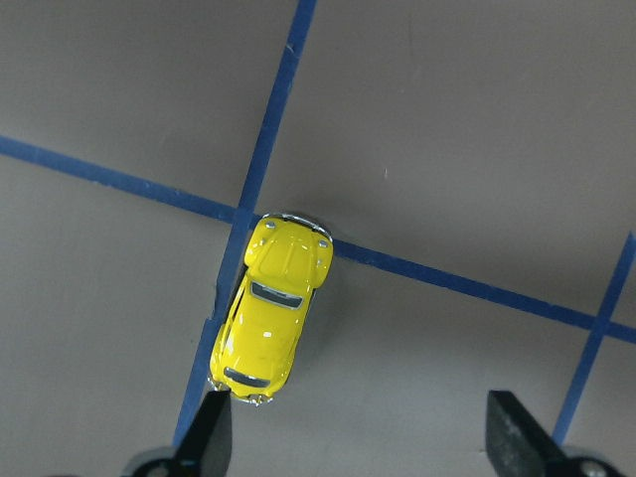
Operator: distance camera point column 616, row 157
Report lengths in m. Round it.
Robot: Close to 0.27 m.
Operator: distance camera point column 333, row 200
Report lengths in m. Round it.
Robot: Looks like 0.26 m.
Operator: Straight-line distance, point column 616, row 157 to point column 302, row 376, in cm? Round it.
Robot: Best guess: 23 cm.
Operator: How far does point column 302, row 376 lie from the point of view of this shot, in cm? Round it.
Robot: Its depth is about 28 cm.
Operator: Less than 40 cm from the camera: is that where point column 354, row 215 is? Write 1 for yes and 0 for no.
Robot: 1
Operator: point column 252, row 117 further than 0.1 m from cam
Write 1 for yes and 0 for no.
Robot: 1
